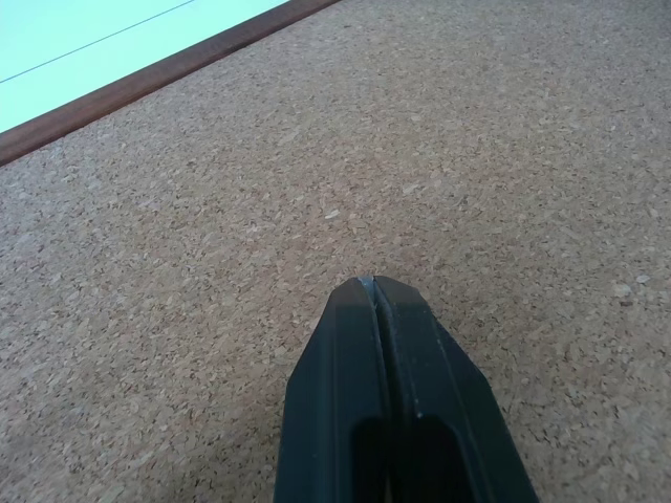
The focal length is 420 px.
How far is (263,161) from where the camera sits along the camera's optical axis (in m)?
0.14

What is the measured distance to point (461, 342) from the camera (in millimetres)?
97

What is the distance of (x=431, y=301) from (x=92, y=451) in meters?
0.08

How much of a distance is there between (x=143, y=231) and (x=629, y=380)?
13.2 centimetres

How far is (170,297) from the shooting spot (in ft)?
0.36

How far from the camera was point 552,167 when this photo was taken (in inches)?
5.03

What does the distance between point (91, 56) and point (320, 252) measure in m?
0.20

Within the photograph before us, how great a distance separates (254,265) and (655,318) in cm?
10.0

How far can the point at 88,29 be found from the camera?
0.25 metres

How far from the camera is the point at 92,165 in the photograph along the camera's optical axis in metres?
0.15

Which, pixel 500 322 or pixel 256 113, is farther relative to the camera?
pixel 256 113

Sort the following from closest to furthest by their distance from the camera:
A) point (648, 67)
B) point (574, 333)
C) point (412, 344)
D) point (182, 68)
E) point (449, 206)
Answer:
point (412, 344) → point (574, 333) → point (449, 206) → point (648, 67) → point (182, 68)

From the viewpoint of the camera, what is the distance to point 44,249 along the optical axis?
12.5cm

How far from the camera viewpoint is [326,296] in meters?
0.11

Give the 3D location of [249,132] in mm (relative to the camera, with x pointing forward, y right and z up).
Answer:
(151, -31, 45)

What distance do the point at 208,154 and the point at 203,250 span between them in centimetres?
4.3

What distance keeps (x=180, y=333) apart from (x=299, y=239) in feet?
0.13

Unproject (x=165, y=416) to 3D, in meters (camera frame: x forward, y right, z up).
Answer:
(0.092, -0.038, -0.036)

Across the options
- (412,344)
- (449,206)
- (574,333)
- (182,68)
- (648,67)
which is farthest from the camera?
(182,68)

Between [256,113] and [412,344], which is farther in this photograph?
[256,113]

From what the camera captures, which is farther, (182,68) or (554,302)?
(182,68)

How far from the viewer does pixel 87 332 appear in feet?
0.35

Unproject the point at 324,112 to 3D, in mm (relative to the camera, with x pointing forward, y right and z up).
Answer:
(154, -4, 53)
